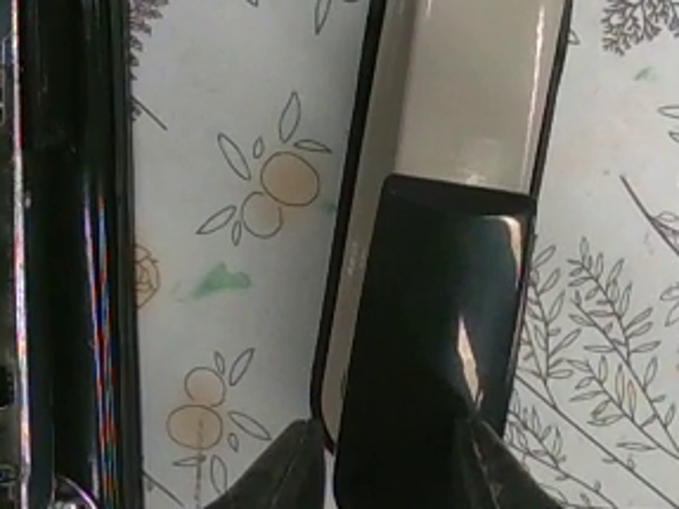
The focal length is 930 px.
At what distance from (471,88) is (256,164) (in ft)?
0.211

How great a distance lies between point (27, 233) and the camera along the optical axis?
17.8cm

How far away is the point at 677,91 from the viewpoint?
0.635 ft

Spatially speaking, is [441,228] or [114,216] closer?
[441,228]

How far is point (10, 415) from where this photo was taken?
183 millimetres

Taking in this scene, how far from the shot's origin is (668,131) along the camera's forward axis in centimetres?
19.5

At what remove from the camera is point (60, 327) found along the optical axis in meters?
0.194

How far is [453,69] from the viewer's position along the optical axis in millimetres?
150

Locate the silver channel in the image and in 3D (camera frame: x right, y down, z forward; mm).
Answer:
(17, 169), at (-59, -15, 176)

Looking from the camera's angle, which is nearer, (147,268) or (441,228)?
(441,228)

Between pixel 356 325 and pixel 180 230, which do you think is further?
pixel 180 230

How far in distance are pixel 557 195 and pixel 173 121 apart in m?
0.083

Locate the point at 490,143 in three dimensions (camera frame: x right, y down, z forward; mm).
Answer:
(25, -18, 150)

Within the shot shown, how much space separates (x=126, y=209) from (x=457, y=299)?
0.084 m

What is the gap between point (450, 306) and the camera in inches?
5.74

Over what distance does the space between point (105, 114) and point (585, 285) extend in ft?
0.351

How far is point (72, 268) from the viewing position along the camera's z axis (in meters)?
0.192

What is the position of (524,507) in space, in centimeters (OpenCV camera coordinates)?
(2.0, 2.8, 10.0)
